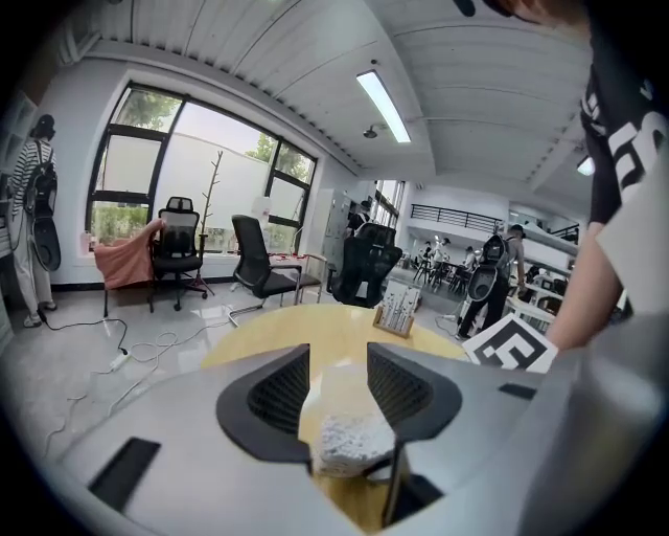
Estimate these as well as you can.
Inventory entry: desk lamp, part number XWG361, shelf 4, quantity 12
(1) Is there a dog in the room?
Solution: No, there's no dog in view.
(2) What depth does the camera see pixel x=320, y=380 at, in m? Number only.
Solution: 0.22
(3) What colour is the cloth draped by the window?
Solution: The cloth is a salmon pink.
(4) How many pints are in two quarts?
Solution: There are four pints in two quarts.
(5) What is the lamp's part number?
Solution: The part number is XWG361.
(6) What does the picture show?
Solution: A fisheye view from behind a gripper shows a bright office-like room with a round table, black chairs, large windows and several people, some wearing backpacks.
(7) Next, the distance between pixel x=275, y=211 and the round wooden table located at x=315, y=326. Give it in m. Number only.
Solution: 2.88
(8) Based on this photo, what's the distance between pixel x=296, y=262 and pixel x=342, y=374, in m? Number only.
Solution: 2.27
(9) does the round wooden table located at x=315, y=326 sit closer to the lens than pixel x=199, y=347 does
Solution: yes
